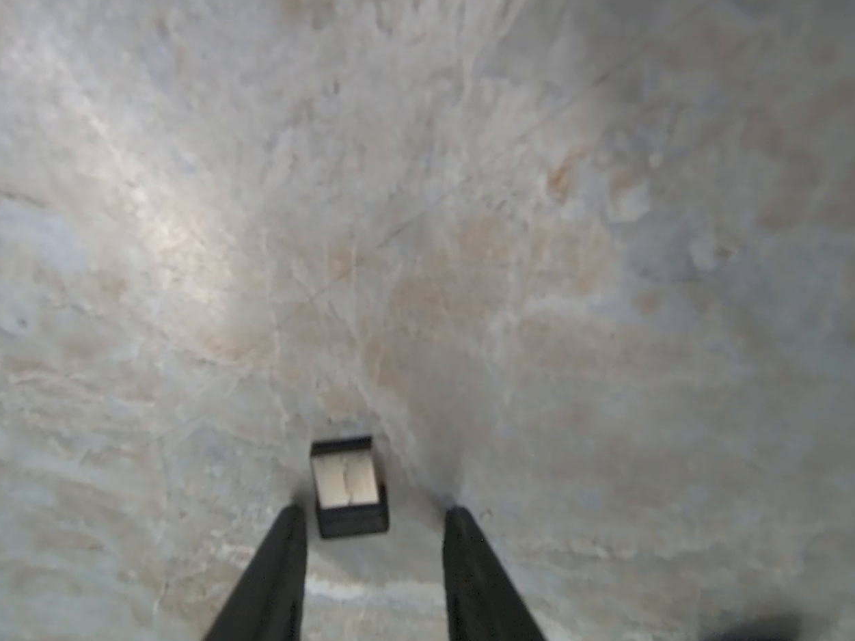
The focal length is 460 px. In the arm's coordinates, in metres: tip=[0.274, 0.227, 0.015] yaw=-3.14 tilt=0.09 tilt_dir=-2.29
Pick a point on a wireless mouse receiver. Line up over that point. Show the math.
Wireless mouse receiver: at (348, 487)
Going straight down, the gripper lands at: (382, 533)
Offset right in the image ≈ -0.007 m
Offset up in the image ≈ 0.012 m
Image right, in the arm's axes = (cos(yaw), sin(yaw)) = (cos(-3.14), sin(-3.14)) = (-1.000, -0.002)
Image up, in the arm's axes = (-sin(yaw), cos(yaw)) = (0.002, -1.000)
Move = offset right * image right + offset up * image up = -0.007 * (-1.000, -0.002) + 0.012 * (0.002, -1.000) = (0.007, -0.012) m
Target = tip + move = (0.274, 0.227) + (0.007, -0.012) = (0.281, 0.215) m
Distance to move = sqrt(0.007^2 + (-0.012)^2) = 0.014 m
Already lined up (within 0.02 m)? 0.014 < 0.02, so yes
